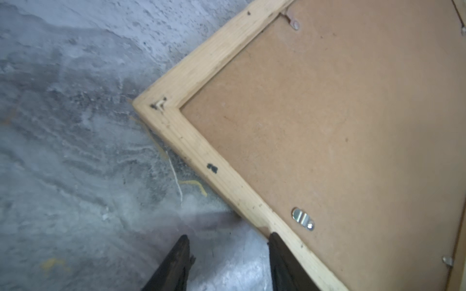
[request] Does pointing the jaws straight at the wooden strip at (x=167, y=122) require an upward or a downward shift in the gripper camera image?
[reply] Up.
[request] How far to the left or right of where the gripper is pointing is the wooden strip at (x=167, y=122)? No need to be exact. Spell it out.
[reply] Three centimetres to the left.
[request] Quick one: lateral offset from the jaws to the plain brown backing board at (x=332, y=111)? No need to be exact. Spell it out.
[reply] Nine centimetres to the right.
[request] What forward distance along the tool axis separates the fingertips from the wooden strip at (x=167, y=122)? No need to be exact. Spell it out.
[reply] Two centimetres.
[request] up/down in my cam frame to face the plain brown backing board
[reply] Up.
